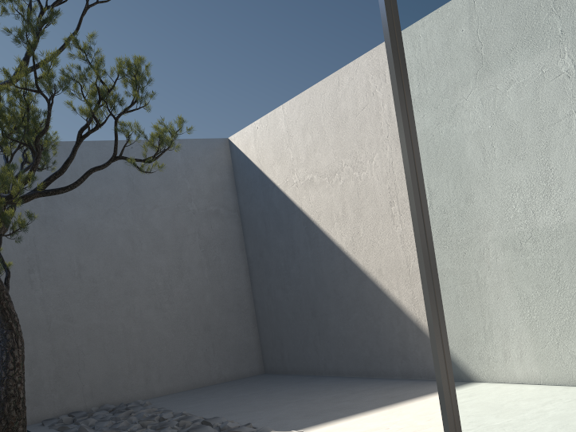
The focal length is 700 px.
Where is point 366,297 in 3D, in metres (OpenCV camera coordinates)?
(0.70, 0.73, 6.28)

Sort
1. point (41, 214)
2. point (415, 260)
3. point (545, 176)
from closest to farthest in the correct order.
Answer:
point (545, 176) → point (415, 260) → point (41, 214)

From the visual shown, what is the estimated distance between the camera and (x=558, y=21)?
88.3 inches

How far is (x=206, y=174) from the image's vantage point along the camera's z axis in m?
8.10

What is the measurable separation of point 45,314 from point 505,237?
5.86 m

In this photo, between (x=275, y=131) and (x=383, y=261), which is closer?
(x=383, y=261)

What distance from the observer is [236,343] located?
7.91 m

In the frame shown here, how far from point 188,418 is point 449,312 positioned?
12.9 ft

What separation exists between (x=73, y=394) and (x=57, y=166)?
7.53 ft

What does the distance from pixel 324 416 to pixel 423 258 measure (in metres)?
3.19

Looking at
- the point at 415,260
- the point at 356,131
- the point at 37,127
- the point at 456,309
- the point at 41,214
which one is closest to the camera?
the point at 456,309

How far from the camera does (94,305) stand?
7.19 metres

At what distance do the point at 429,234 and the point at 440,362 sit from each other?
0.33 meters

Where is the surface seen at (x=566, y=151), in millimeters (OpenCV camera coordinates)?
(846, -196, 2173)

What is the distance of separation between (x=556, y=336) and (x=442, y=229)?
519mm

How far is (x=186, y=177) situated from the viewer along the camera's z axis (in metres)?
7.96

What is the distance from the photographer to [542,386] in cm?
196

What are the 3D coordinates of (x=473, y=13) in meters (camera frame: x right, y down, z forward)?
(0.52, -0.56, 2.05)

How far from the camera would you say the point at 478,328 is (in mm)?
1876

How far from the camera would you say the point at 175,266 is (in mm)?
7707

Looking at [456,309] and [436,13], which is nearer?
[456,309]

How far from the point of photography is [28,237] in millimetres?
6990

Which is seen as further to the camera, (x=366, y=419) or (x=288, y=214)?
(x=288, y=214)
